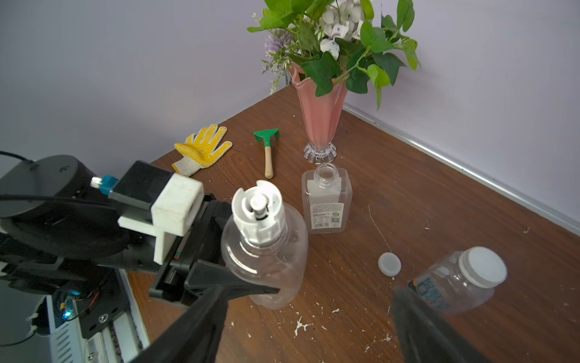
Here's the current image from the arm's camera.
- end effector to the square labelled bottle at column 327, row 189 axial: 23.8cm.
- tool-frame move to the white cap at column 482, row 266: 21.4cm to the right, 10.3cm down and 11.4cm forward.
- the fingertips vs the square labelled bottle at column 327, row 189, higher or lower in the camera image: Lower.
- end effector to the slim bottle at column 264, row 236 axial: 4.3cm.
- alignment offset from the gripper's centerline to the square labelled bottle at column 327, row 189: 4.3cm to the right and 7.4cm down.
